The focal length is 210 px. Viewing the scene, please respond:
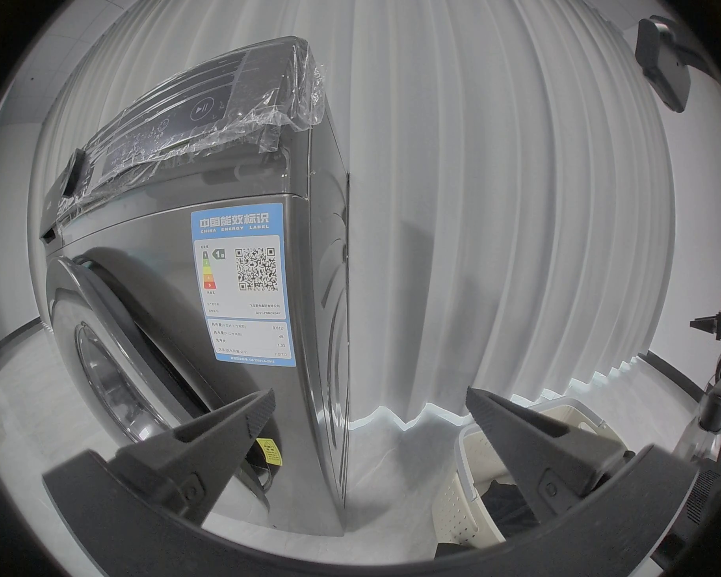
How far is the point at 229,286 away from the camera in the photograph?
12.2 cm

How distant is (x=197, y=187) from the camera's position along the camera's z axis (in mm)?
103

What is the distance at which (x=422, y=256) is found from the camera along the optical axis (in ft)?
1.76

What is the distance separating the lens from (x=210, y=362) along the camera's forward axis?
5.55 inches

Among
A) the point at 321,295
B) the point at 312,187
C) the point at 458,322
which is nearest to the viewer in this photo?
the point at 312,187

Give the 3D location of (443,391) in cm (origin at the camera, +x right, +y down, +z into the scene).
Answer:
(32.5, 40.9, 72.1)

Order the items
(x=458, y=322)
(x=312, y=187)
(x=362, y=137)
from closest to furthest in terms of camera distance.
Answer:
(x=312, y=187) < (x=362, y=137) < (x=458, y=322)

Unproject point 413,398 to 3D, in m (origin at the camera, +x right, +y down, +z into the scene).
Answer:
(0.186, 0.395, 0.666)

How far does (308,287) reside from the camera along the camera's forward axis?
0.459 ft

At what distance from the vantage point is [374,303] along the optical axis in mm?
604

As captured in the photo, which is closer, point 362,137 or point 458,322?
point 362,137

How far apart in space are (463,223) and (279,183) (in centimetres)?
58.9

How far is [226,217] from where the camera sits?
0.11 meters

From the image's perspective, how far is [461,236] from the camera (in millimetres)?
567

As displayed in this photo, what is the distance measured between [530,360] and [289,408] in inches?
37.00

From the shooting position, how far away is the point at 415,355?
614 millimetres

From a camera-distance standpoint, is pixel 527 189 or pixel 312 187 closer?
pixel 312 187

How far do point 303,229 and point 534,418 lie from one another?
0.15 m

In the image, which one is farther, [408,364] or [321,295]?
[408,364]

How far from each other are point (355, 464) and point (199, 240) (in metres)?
0.75

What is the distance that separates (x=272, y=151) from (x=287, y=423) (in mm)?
209

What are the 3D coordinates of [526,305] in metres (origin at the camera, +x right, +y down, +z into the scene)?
(0.571, 0.057, 0.580)

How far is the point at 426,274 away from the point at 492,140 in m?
0.44
